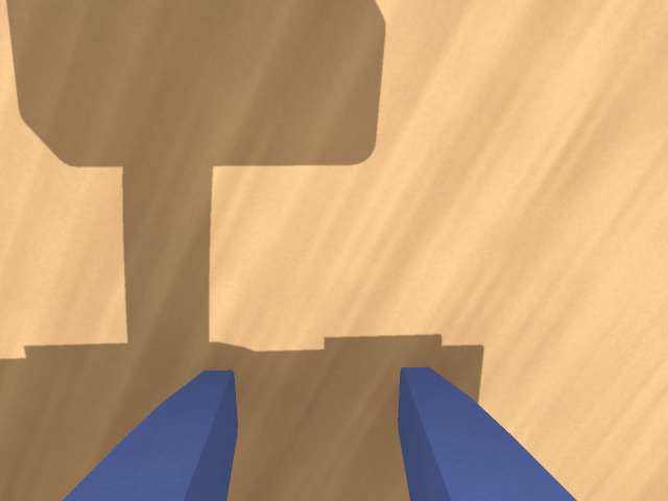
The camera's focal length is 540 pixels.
What distance lies between the surface at 621,130 and the tips of the gripper? In meters, please.
=> 0.075 m
how far in front of the tool tip is the surface at 638,175, along the approach
In meters, please.
=> 0.005 m
Ignoring left-right and up-down, how far ahead of the fingers along the gripper's pointing direction is the surface at 636,240? In meters, please.
=> 0.005 m
L/R offset to the surface at 636,240 from the tips? In meters, please.
=> 0.062 m to the right
